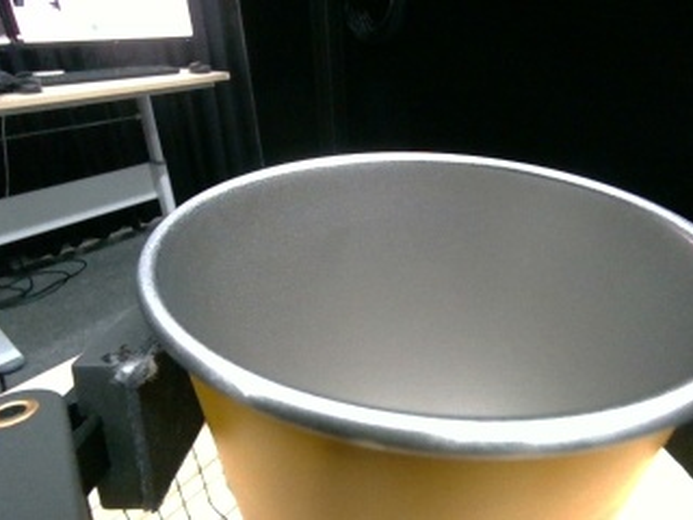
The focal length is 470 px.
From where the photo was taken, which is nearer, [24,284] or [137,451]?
[137,451]

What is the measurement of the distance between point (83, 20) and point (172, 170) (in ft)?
2.602

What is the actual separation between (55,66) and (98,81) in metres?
0.305

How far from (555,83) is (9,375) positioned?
1.746 metres

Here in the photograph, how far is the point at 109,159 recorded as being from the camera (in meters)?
2.079

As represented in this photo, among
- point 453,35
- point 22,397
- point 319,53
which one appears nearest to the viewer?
point 22,397

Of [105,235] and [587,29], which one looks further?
[105,235]

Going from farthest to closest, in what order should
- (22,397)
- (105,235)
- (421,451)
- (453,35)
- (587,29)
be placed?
(105,235)
(453,35)
(587,29)
(22,397)
(421,451)

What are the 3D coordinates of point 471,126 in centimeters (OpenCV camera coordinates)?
(35.4, -37.8, 131.3)

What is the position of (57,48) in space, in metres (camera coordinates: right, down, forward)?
(-1.024, -0.751, 1.719)

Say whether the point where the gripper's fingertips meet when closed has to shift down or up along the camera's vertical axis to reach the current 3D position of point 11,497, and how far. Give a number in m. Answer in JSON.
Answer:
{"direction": "down", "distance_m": 0.017}

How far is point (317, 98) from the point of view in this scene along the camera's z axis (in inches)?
63.25

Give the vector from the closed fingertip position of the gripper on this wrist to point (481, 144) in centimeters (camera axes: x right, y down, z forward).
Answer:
(36.6, -33.3, 118.9)

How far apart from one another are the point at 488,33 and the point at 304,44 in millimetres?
603

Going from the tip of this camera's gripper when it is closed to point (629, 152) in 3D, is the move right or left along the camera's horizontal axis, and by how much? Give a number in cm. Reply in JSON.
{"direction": "right", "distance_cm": 62.9}

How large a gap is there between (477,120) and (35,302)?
172.8cm

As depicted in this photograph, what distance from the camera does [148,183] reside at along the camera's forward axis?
6.657ft

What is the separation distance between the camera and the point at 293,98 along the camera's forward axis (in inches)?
61.03

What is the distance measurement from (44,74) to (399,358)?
1.991 metres

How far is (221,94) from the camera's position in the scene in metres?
2.398

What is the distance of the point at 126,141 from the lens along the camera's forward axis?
209.6cm

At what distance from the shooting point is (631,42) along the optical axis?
962 mm

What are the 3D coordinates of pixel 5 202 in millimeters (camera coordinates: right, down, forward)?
(-1202, -203, 1720)

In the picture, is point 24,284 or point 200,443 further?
point 24,284

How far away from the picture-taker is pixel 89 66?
5.921ft

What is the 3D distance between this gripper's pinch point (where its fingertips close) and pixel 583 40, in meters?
1.172

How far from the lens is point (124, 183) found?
6.418 ft
